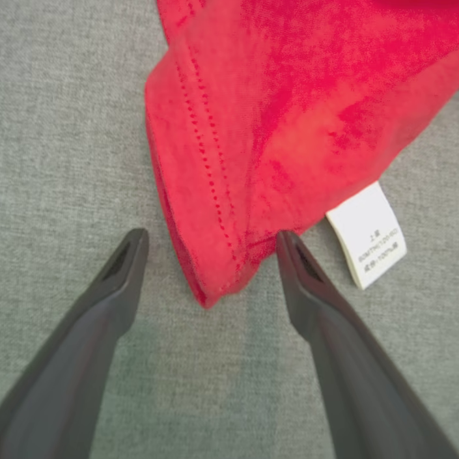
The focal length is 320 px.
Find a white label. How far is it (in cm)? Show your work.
Position in the image: (368, 233)
Endpoints: (350, 198), (385, 272)
Span in pixels = sqrt((385 - 350)^2 + (272 - 198)^2) = 82 px
Actual span ≈ 3.1 cm
Distance from the camera = focal length * actual span / span in pixels = 320 * 3.1 / 82 = 12.1 cm
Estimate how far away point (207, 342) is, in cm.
10.9
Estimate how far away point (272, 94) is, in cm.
11.5
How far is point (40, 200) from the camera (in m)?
0.105
